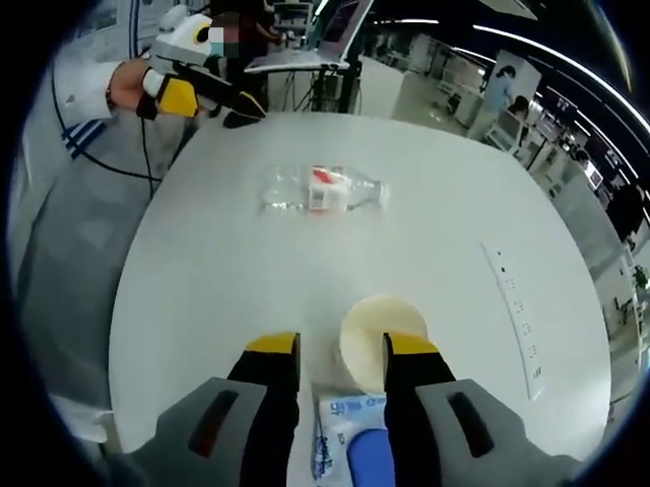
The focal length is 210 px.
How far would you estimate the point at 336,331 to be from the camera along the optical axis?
0.677 ft

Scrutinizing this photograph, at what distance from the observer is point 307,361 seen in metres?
0.18

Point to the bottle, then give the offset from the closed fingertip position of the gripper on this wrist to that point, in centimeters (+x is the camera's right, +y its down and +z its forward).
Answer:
(320, 190), offset (-3.2, -11.3, 13.6)

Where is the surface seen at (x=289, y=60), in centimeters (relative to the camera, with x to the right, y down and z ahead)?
(-12.2, -45.9, 41.1)

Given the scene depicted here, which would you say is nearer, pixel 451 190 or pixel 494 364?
pixel 494 364

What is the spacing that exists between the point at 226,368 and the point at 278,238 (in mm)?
168

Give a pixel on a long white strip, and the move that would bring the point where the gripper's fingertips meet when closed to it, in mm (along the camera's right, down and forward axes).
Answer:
(513, 315), offset (262, 67, 104)

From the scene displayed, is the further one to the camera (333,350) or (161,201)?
(161,201)

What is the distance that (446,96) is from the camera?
11.498ft

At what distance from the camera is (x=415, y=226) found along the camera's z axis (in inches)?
12.22

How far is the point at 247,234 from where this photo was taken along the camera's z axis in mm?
262

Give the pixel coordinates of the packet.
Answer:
(353, 446)

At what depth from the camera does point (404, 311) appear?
0.15 metres

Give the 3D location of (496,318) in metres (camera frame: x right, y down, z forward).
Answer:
(0.228, 0.117, 0.229)

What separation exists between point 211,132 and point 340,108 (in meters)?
0.46

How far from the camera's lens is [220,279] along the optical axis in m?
0.22

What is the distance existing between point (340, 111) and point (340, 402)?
80.2 centimetres

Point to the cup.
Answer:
(381,330)

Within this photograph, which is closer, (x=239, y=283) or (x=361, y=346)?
(x=361, y=346)

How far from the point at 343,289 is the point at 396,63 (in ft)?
18.21

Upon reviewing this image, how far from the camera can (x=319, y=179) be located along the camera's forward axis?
0.26 m
